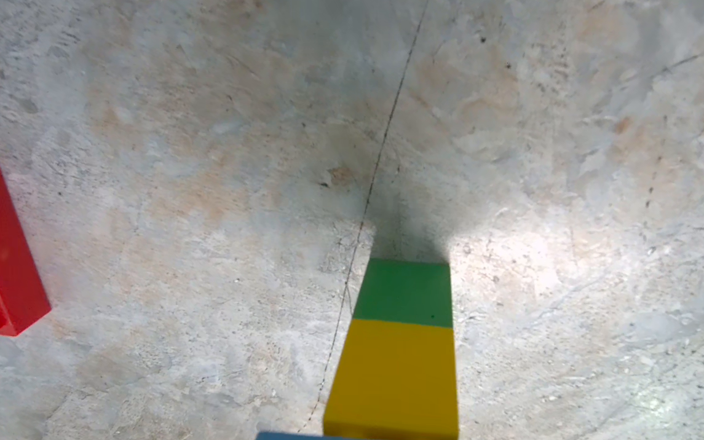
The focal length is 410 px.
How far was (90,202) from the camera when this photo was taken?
0.572 feet

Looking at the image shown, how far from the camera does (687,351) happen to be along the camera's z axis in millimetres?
148

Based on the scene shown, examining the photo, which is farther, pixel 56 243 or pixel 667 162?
pixel 56 243

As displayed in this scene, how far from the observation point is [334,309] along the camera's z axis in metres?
0.171

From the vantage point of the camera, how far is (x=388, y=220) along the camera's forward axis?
0.153 metres

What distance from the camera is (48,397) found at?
0.726 ft

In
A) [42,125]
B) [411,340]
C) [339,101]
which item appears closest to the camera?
[411,340]

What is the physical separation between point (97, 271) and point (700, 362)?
25.3 cm

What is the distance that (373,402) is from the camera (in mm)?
95

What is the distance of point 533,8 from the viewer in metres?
0.122

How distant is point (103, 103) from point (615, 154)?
17.2 centimetres

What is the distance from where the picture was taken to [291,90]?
0.471 feet

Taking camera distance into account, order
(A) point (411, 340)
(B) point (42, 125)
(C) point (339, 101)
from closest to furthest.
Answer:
(A) point (411, 340) < (C) point (339, 101) < (B) point (42, 125)

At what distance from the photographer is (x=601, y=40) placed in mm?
121

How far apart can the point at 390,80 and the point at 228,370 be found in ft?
0.458

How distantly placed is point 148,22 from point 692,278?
0.202m

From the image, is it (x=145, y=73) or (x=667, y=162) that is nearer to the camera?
(x=667, y=162)

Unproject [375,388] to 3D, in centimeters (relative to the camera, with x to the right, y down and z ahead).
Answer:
(0.6, 4.0, 9.9)

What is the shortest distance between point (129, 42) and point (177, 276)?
3.18 inches

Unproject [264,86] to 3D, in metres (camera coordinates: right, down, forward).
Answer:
(-0.027, -0.039, 0.145)

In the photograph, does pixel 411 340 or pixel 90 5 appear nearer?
pixel 411 340

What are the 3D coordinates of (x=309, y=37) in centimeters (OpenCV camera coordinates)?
(-1.2, -5.1, 13.7)

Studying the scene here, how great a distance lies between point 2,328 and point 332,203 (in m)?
0.147
